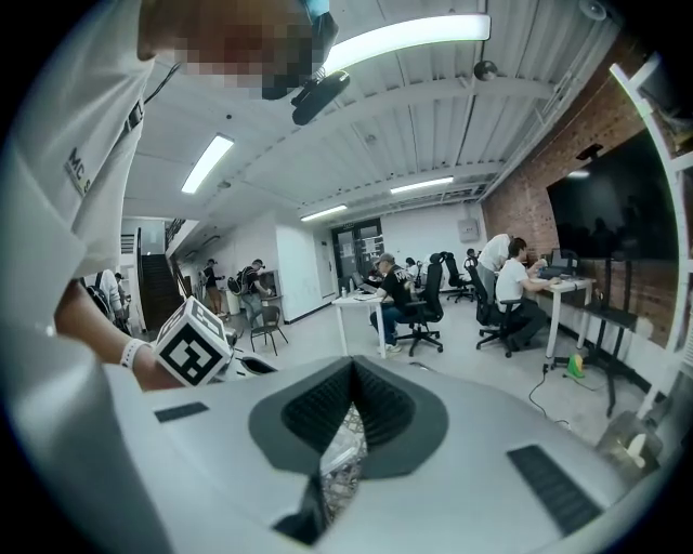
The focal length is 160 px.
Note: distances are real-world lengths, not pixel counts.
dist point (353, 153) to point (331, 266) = 3.54 m
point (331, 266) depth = 5.28 m
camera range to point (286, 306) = 3.51 m
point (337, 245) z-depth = 5.23 m
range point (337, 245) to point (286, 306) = 2.62 m
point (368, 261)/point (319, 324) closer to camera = point (319, 324)
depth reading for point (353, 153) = 2.20 m
